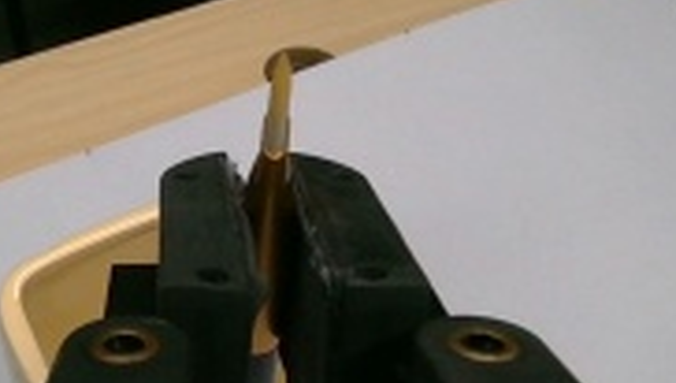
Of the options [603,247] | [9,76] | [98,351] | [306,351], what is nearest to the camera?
[98,351]

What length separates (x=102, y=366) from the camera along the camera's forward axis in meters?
0.069

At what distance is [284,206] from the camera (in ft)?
0.356

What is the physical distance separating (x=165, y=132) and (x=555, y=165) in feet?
0.667

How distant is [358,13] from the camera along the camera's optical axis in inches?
21.20

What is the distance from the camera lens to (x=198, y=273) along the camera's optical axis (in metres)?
0.085

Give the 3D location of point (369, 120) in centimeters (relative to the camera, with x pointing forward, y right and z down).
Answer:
(43.9, 1.5, -3.7)

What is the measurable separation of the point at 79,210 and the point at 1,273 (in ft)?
0.158

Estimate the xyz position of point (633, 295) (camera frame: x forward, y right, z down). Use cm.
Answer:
(39.7, 13.3, 4.9)

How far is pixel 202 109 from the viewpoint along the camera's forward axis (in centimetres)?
42.4

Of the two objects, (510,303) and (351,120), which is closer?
(510,303)

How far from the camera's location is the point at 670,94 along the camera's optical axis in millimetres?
498

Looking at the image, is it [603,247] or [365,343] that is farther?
[603,247]

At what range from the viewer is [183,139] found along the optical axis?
0.408 metres

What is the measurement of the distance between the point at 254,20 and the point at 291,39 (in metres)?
0.029

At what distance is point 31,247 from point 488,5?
319mm

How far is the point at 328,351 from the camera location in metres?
0.083

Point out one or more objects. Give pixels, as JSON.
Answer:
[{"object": "thin gold-and-grey pen-like stick", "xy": [273, 143]}]
